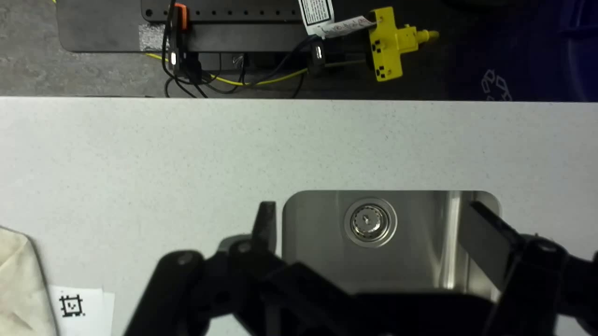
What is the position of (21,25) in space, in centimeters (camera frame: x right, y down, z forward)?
(-124.8, -63.9, 153.4)

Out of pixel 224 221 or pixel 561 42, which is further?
pixel 561 42

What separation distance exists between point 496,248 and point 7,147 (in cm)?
71.5

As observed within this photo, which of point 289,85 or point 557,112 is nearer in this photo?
point 557,112

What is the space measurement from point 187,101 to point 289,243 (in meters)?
0.37

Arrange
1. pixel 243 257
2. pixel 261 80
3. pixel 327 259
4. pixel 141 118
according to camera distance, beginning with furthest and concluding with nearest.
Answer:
pixel 261 80, pixel 327 259, pixel 141 118, pixel 243 257

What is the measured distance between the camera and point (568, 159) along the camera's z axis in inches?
23.60

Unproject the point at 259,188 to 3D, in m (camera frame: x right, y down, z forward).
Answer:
(-0.070, 0.034, 0.589)

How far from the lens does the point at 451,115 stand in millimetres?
582

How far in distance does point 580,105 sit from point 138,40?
766mm

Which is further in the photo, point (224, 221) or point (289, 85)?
point (289, 85)

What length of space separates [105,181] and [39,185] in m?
0.11

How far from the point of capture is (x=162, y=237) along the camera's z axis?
59.6cm

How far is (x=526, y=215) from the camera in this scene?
60.5 cm

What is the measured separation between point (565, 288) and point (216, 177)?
53.0cm

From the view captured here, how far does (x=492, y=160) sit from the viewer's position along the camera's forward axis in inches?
23.38

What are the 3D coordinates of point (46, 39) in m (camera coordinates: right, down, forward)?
(-1.142, -0.580, 1.544)

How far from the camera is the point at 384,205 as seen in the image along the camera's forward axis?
0.76 metres

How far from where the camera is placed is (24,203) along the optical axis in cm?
58.1

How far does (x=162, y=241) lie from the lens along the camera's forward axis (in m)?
0.60

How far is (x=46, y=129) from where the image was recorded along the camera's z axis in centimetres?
56.8

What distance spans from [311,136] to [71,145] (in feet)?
1.31

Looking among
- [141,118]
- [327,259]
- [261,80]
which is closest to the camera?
[141,118]
